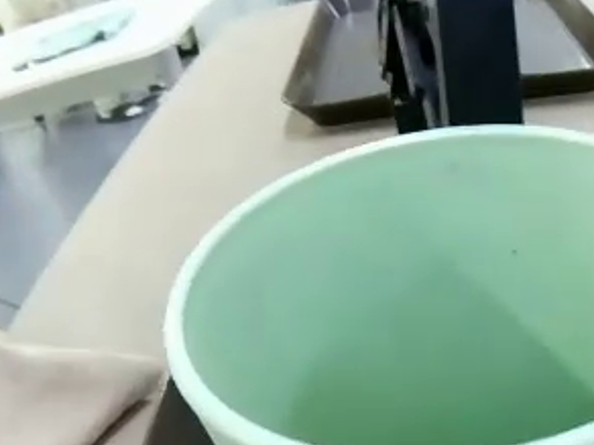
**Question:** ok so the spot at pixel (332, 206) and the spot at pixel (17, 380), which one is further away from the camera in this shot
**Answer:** The spot at pixel (17, 380)

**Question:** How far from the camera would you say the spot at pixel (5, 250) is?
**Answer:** About 110.6 inches

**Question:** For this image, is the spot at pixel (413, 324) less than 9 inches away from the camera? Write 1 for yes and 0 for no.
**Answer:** 1

